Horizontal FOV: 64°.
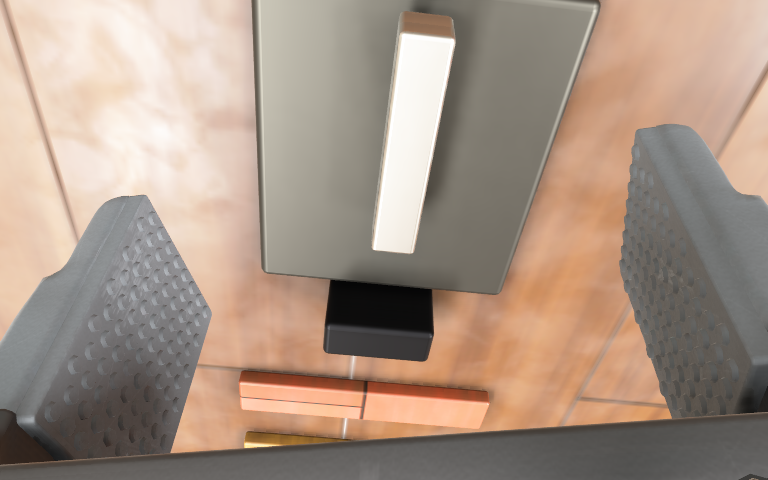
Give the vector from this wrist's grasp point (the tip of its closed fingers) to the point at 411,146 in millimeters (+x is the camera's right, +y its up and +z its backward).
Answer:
(8, 32, -87)

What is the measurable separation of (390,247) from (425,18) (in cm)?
9.2

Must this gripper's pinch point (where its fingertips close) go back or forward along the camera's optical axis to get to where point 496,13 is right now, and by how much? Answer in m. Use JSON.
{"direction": "forward", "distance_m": 0.079}

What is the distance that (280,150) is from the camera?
0.251 metres

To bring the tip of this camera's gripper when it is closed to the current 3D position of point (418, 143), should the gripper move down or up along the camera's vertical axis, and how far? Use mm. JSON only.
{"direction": "up", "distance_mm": 33}

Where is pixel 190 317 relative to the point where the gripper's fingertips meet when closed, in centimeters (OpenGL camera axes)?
(-4.5, -1.9, -0.7)

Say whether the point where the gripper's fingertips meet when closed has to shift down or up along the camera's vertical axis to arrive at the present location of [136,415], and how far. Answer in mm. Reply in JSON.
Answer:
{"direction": "down", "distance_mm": 33}

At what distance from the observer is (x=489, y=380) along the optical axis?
369 millimetres

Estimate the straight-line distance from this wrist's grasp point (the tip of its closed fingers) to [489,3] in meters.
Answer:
0.115

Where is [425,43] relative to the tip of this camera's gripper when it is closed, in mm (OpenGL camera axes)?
(11, 60, -61)

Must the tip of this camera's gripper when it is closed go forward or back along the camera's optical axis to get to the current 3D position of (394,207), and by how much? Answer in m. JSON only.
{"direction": "forward", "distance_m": 0.106}

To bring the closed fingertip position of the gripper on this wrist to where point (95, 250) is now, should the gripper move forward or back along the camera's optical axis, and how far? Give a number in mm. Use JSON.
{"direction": "back", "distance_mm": 18}

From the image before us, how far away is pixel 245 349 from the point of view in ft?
1.165

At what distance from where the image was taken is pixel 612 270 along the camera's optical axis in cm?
30.4

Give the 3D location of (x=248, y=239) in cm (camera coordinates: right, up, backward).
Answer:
(-6.5, 0.0, -29.6)

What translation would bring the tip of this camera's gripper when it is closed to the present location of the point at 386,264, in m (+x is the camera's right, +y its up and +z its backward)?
(-0.001, -0.013, -0.163)

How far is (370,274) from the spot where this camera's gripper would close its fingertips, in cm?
16.9

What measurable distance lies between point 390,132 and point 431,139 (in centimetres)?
1.5

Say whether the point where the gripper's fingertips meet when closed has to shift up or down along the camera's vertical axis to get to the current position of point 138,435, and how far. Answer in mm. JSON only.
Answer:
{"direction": "down", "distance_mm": 37}
